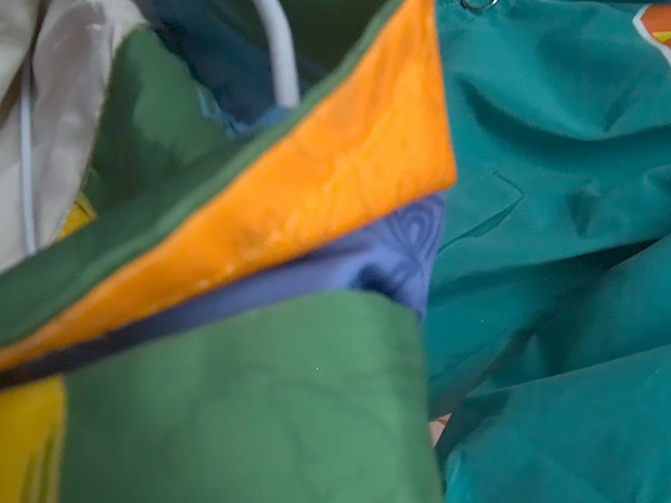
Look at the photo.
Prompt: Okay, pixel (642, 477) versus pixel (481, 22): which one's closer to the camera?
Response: Pixel (642, 477), by the look of it.

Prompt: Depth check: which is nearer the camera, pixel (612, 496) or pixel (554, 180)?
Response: pixel (612, 496)

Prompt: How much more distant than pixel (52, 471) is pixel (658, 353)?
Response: Depth difference is 10.9 centimetres.

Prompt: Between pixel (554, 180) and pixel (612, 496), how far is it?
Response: Just about 13.4 centimetres.

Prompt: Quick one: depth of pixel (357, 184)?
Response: It's about 8.1 centimetres away.

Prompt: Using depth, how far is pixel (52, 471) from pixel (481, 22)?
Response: It's about 27.6 centimetres.

